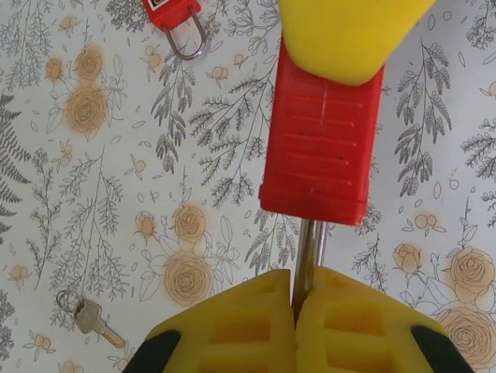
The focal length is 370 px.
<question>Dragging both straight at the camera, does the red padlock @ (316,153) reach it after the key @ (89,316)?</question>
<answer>no</answer>
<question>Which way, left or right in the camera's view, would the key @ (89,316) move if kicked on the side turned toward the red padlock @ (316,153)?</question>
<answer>left</answer>
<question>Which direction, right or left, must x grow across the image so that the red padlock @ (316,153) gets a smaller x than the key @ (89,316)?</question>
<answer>left</answer>
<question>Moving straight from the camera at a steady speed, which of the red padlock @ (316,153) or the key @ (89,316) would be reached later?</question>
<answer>the key</answer>
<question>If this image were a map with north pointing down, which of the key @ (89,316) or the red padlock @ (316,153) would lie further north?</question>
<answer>the key</answer>
